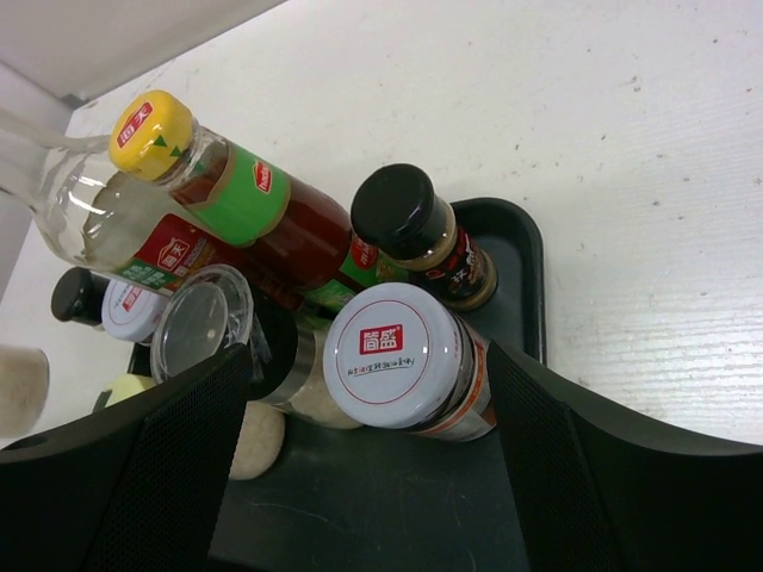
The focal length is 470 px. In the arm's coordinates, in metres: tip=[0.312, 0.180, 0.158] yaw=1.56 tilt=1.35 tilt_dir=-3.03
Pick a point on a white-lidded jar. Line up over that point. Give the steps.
White-lidded jar: at (403, 362)
Where the gripper would land: (426, 380)
Gap right in the picture ≈ -0.009 m
Gap up in the picture ≈ 0.008 m
Picture right, in the arm's axes = (cos(yaw), sin(yaw)) = (cos(1.56), sin(1.56)) = (0.011, 1.000)
Picture up, in the arm's axes = (-sin(yaw), cos(yaw)) = (-1.000, 0.011)
Move = gap right * picture right + gap up * picture up = -0.009 * (0.011, 1.000) + 0.008 * (-1.000, 0.011) = (-0.008, -0.009) m
Goal = tip + move = (0.312, 0.180) + (-0.008, -0.009) = (0.304, 0.171) m
Length of the move = sqrt((-0.008)^2 + (-0.009)^2) = 0.012 m
Lined up already (within 0.02 m)? 0.012 < 0.02, so yes
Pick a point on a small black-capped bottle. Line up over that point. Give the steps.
Small black-capped bottle: at (398, 215)
Where the gripper would land: (426, 380)
Gap right in the picture ≈ -0.003 m
Gap up in the picture ≈ 0.071 m
Picture right, in the arm's axes = (cos(yaw), sin(yaw)) = (cos(1.56), sin(1.56)) = (0.011, 1.000)
Picture up, in the arm's axes = (-sin(yaw), cos(yaw)) = (-1.000, 0.011)
Move = gap right * picture right + gap up * picture up = -0.003 * (0.011, 1.000) + 0.071 * (-1.000, 0.011) = (-0.071, -0.002) m
Goal = tip + move = (0.312, 0.180) + (-0.071, -0.002) = (0.241, 0.178) m
Length of the move = sqrt((-0.071)^2 + (-0.002)^2) = 0.071 m
Lined up already (within 0.02 m)? 0.071 >= 0.02, so no
